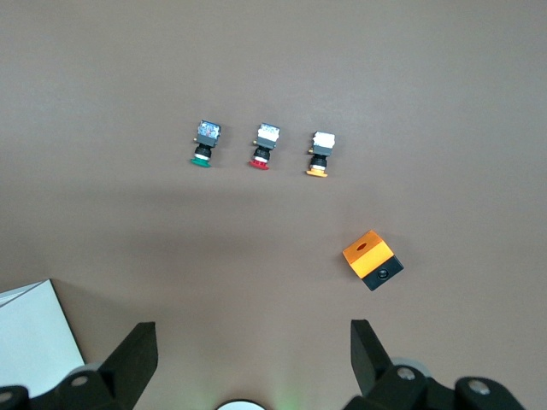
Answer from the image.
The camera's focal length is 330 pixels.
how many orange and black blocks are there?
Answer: one
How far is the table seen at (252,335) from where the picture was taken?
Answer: 0.681 m
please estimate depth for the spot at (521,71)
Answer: 0.578 m
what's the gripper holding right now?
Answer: nothing
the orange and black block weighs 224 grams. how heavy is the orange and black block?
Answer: 224 grams
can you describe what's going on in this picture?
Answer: a robot gripper's dark fingers reach in from the bottom edge over a plain greyish-beige surface. some small parts with coloured ends sit in a row near the top, and an orange and black block lies on the right. there's also a white angular object at the lower left.
